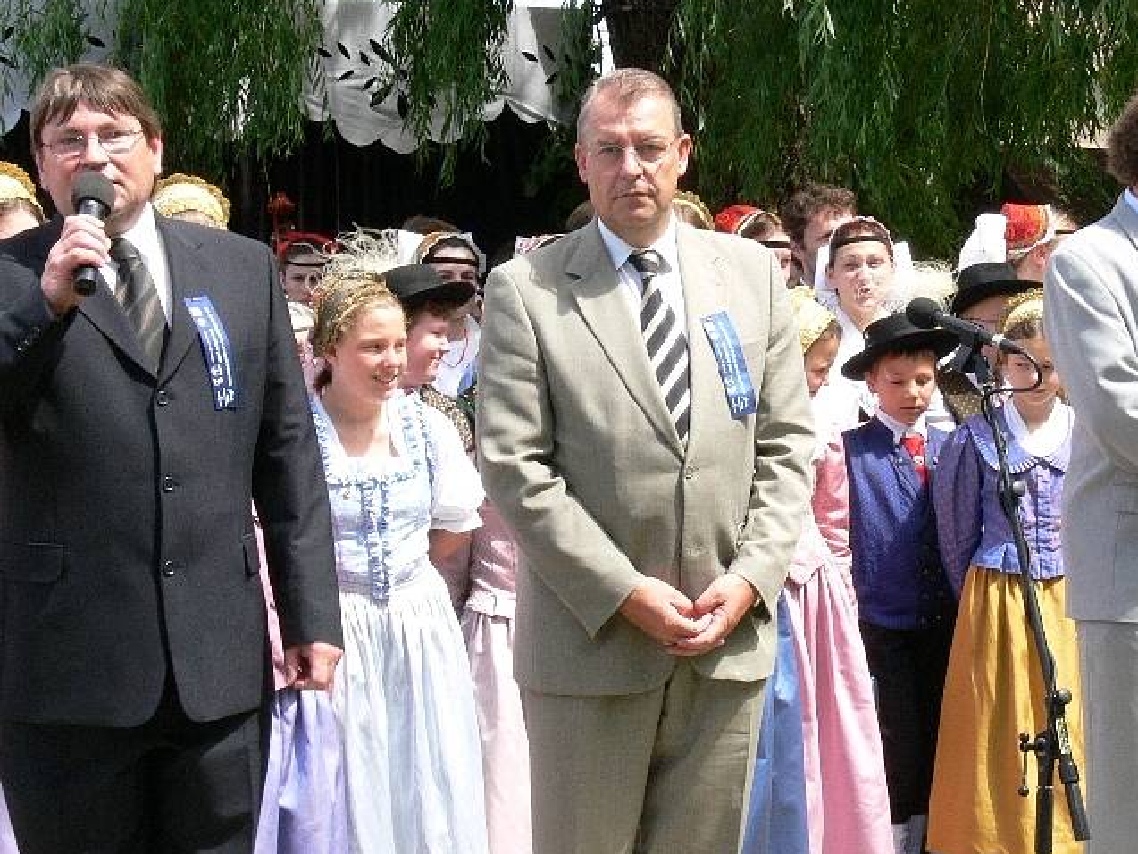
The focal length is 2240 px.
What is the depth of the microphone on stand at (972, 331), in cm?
527.7
